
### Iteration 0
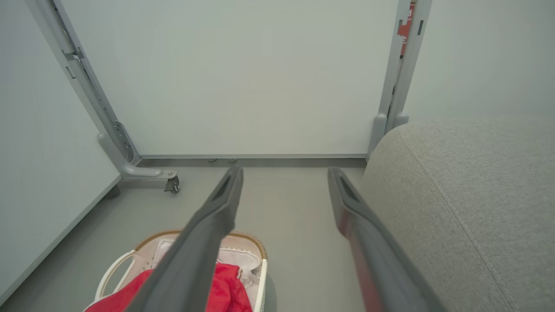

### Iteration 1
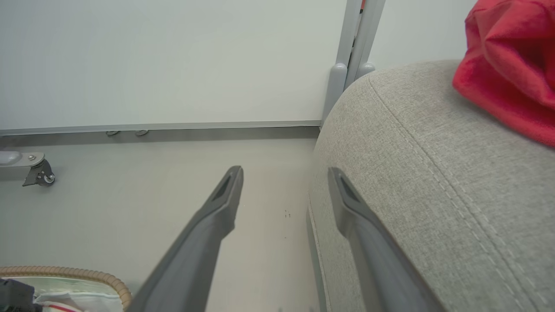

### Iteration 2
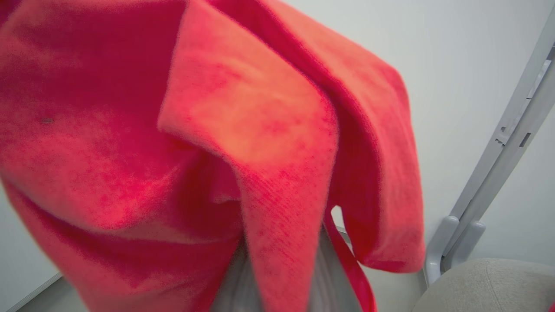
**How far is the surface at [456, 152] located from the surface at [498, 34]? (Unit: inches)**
10.5

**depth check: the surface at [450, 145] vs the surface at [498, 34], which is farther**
surface at [450, 145]

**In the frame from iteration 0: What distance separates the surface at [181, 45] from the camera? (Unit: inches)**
25.0

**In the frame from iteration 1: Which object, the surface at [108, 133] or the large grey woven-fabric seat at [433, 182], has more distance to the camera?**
surface at [108, 133]

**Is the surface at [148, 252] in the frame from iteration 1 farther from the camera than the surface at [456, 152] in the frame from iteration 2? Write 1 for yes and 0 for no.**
0

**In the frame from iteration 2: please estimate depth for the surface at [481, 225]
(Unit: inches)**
21.9

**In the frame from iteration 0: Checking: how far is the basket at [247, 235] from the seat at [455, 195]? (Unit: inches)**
14.4

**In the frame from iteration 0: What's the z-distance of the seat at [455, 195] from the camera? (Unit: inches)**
10.6

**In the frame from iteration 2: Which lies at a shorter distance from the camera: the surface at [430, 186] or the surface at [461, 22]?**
surface at [461, 22]

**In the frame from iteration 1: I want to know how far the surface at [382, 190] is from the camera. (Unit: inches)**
6.4

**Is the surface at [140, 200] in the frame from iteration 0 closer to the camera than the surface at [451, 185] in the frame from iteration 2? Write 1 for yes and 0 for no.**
0

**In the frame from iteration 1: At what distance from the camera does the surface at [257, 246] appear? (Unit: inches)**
16.6

